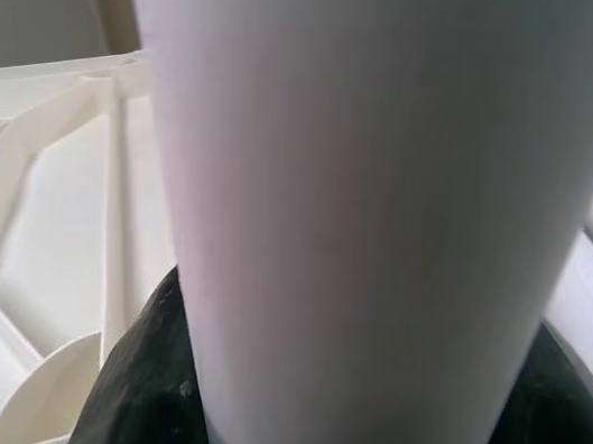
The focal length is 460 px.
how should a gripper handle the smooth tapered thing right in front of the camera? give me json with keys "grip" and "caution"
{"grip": "close evenly on opposite sides", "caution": "use light force at first, since it could be thin-walled or slippery"}
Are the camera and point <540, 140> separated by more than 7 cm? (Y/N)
N
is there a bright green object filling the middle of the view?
no, nothing like that
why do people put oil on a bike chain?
oil cuts down friction and wear and helps keep the chain from rusting.
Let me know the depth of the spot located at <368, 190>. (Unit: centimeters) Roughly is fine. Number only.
5
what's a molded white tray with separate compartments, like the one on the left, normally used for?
it's normally used to hold and sort small items or portions so they stay apart.
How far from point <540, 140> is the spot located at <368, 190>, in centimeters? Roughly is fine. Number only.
2
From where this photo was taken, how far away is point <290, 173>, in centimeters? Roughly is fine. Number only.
5
